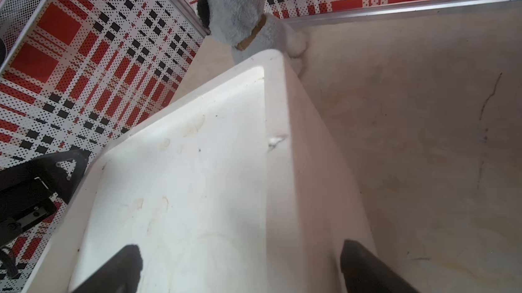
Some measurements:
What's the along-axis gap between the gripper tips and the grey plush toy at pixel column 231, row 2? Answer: Looks like 34.9 centimetres.
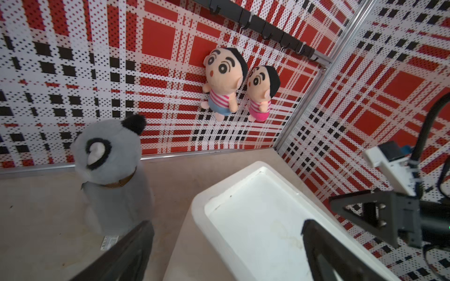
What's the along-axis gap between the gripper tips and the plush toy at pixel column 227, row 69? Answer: Looks like 35.2 centimetres.
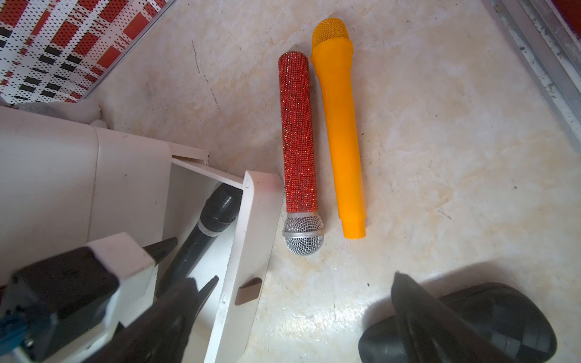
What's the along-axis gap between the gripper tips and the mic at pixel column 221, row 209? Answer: Looks like 16.4 centimetres.
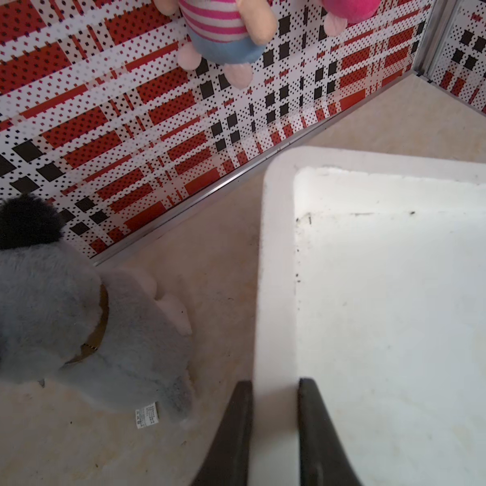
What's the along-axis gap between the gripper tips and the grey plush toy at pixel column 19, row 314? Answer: Looks like 8.6 centimetres.
